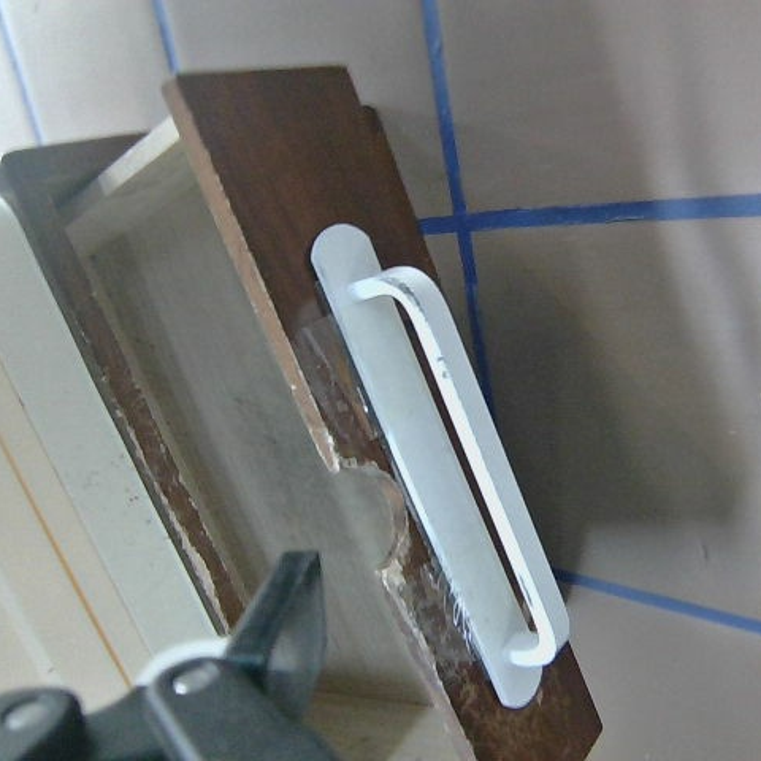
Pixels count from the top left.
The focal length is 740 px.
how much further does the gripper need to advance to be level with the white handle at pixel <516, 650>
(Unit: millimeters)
117

